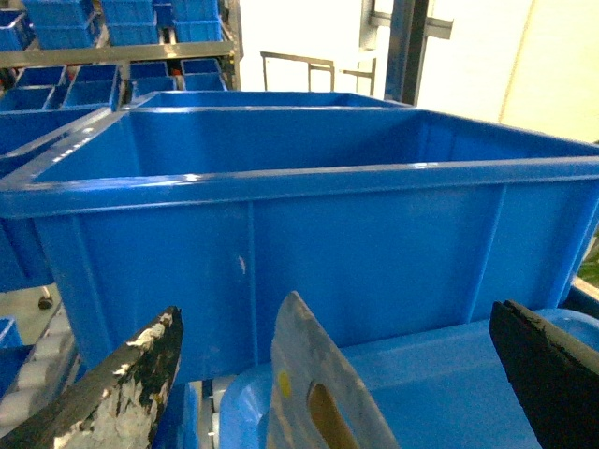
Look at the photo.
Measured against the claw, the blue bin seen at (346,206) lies right.
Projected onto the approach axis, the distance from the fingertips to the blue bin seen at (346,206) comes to 158 millimetres.
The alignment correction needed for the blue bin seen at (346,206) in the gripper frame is 18 millimetres to the right and 47 millimetres down.
